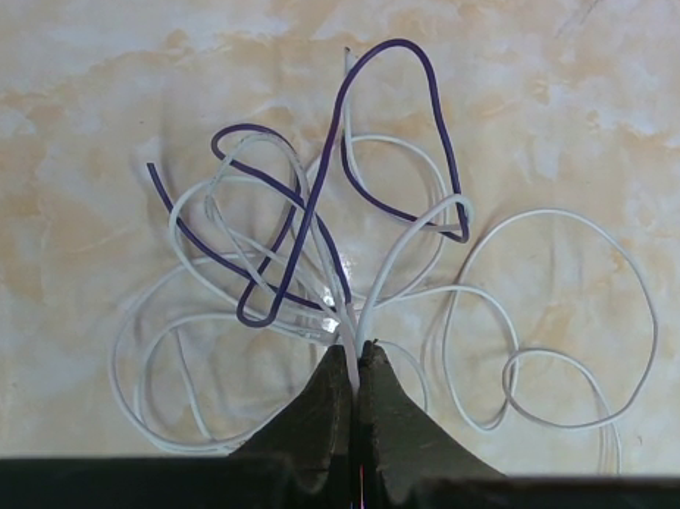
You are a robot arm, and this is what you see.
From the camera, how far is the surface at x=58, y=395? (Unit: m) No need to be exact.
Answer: 0.16
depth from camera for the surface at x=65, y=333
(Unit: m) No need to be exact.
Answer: 0.16
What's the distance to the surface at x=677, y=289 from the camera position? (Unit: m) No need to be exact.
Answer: 0.26
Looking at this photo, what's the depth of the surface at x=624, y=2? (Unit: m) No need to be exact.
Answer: 0.25
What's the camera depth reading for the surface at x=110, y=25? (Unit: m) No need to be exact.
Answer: 0.17
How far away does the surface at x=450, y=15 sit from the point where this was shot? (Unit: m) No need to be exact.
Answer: 0.21
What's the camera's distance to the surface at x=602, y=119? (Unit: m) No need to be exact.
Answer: 0.24
